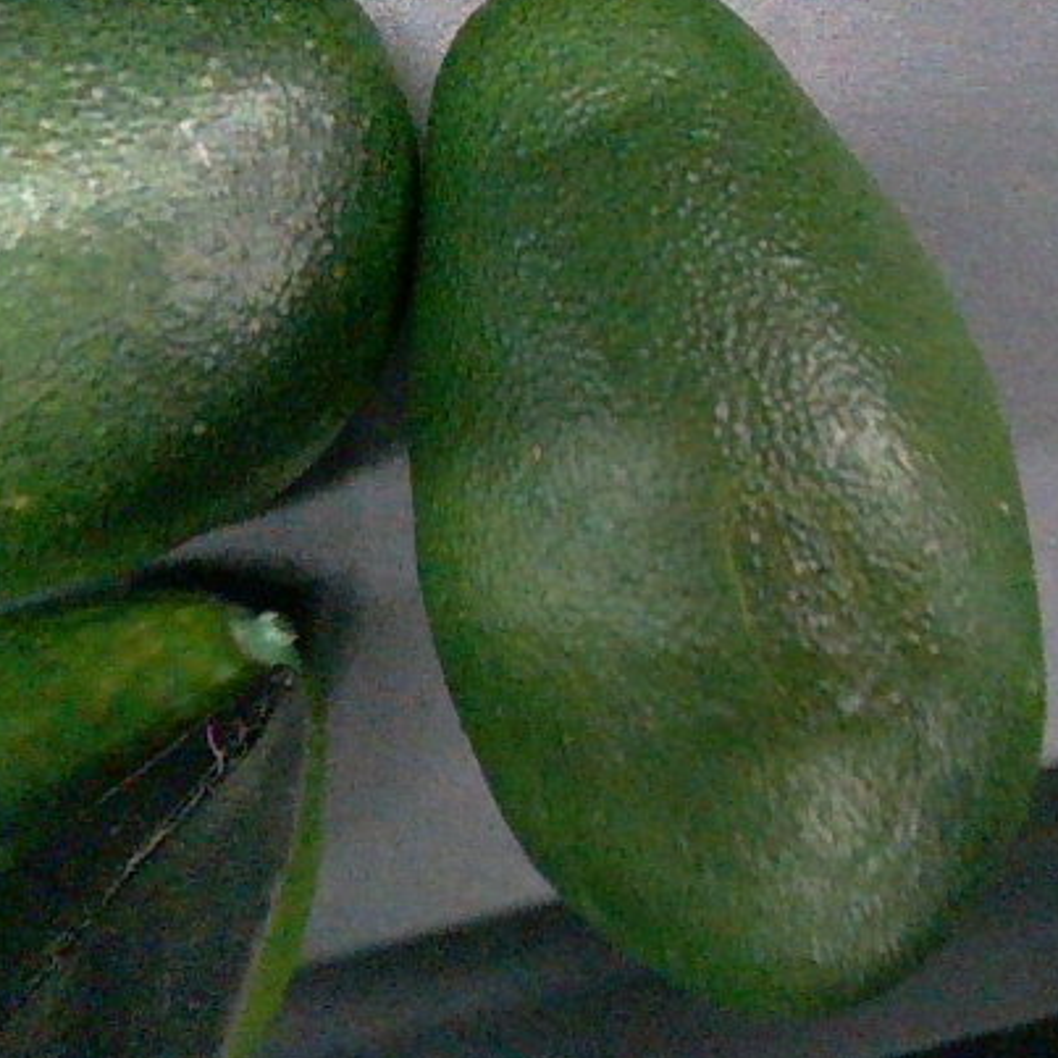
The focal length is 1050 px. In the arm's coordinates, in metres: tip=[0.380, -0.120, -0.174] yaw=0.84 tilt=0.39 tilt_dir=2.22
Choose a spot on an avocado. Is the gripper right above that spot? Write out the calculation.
Avocado: pixel (728, 494)
Spot straight below the gripper: (731, 711)
Gap right in the picture ≈ -0.005 m
Gap up in the picture ≈ 0.025 m
Picture right, in the arm's axes = (cos(yaw), sin(yaw)) = (cos(0.84), sin(0.84)) = (0.667, 0.745)
Picture up, in the arm's axes = (-sin(yaw), cos(yaw)) = (-0.745, 0.667)
Move = gap right * picture right + gap up * picture up = -0.005 * (0.667, 0.745) + 0.025 * (-0.745, 0.667) = (-0.022, 0.013) m
Target = tip + move = (0.380, -0.120) + (-0.022, 0.013) = (0.358, -0.107) m
Length of the move = sqrt((-0.022)^2 + 0.013^2) = 0.026 m
Lined up (within 0.02 m)? 0.026 >= 0.02, so no
